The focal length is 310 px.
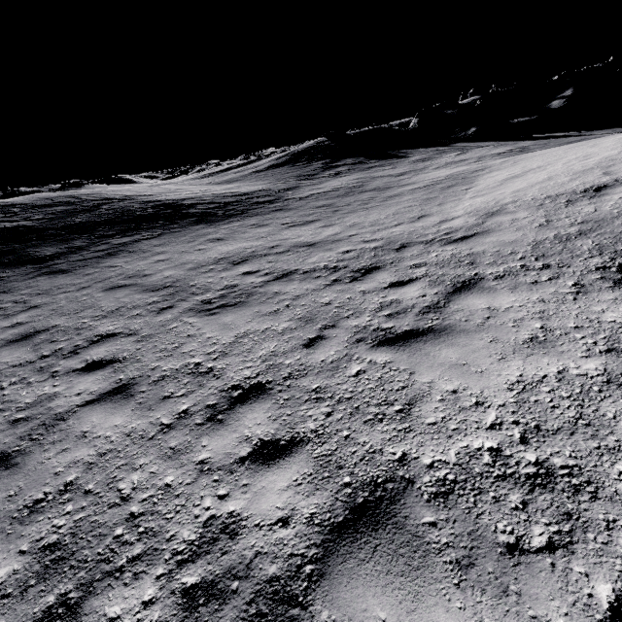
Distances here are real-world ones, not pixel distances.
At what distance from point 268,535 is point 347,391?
1711mm

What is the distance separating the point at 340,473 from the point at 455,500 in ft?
3.12

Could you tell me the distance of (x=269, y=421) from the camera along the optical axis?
12.0 ft

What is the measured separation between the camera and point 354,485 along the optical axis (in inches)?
107

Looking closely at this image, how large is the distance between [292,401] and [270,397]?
31 centimetres

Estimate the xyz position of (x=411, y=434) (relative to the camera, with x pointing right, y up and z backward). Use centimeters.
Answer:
(98, -120, -302)

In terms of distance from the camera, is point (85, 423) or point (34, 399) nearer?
point (85, 423)

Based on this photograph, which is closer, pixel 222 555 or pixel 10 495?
pixel 222 555

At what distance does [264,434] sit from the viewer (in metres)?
3.48

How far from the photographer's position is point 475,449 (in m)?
2.72

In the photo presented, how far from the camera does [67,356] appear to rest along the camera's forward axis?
5.97 meters

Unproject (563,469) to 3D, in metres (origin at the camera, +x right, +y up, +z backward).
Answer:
(1.96, -1.23, -2.41)

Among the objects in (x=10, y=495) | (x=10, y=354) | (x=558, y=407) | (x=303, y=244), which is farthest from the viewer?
(x=303, y=244)

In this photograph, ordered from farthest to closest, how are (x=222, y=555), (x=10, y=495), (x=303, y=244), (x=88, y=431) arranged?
(x=303, y=244) → (x=88, y=431) → (x=10, y=495) → (x=222, y=555)

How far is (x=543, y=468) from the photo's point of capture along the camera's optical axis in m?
2.45

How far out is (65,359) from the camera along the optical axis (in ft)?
19.3

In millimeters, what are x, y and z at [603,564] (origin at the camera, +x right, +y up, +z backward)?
(1793, -1554, -1909)

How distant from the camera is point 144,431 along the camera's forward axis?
3887 mm

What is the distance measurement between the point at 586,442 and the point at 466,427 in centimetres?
88

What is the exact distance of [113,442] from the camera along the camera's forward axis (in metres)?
3.81

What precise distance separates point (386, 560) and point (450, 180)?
14.8 metres

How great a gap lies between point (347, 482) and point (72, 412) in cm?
414

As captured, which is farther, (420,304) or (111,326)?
(111,326)
